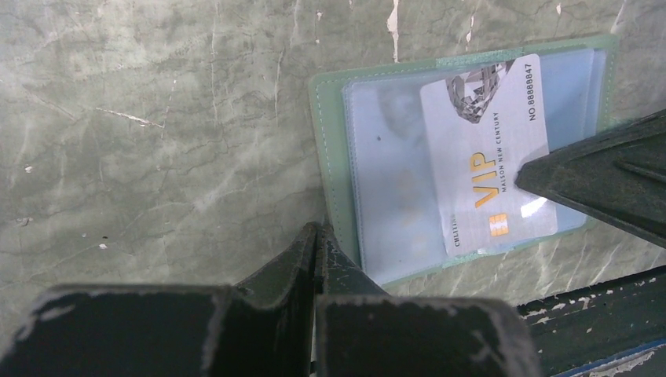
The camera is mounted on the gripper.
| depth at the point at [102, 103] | 11.7 centimetres. |
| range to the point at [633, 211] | 13.7 centimetres. |
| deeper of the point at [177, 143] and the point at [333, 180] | The point at [333, 180]. |
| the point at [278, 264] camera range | 9.6 centimetres. |
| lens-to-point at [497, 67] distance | 14.8 centimetres. |
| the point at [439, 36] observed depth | 14.4 centimetres. |
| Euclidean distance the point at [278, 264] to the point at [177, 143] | 6.5 centimetres. |
